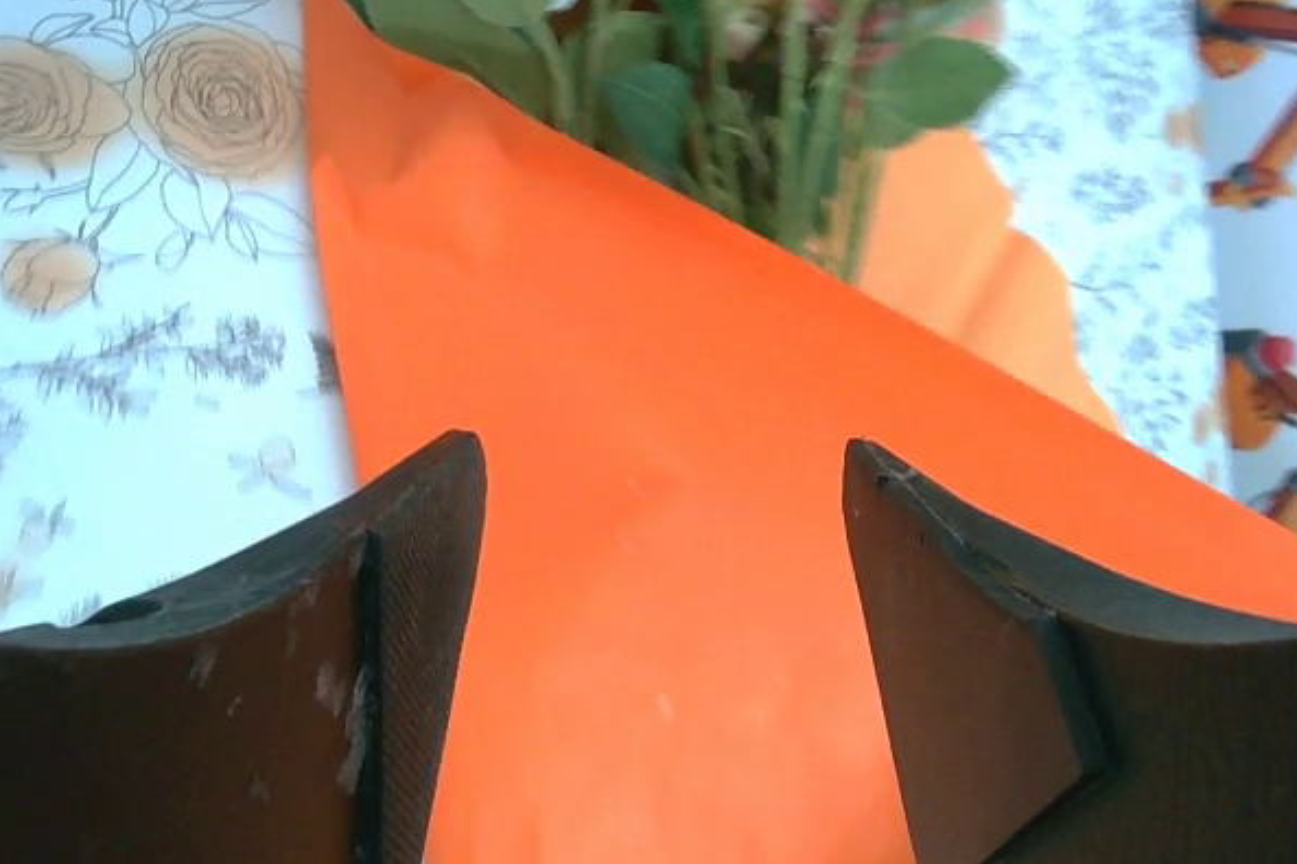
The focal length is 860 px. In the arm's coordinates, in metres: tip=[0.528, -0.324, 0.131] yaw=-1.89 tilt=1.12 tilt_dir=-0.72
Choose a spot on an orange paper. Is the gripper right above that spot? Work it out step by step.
Orange paper: pixel (685, 738)
Spot straight below the gripper: (406, 446)
Gap right in the picture ≈ 0.082 m
Gap up in the picture ≈ -0.090 m
Picture right, in the arm's axes = (cos(yaw), sin(yaw)) = (cos(-1.89), sin(-1.89)) = (-0.314, -0.949)
Picture up, in the arm's axes = (-sin(yaw), cos(yaw)) = (0.949, -0.314)
Move = gap right × picture right + gap up × picture up = 0.082 × (-0.314, -0.949) + (-0.090) × (0.949, -0.314) = (-0.111, -0.050) m
Target = tip + move = (0.528, -0.324) + (-0.111, -0.050) = (0.417, -0.374) m
Distance to move = √((-0.111)² + (-0.050)²) = 0.122 m
Lined up (within 0.02 m)? 0.122 ≥ 0.02, so no
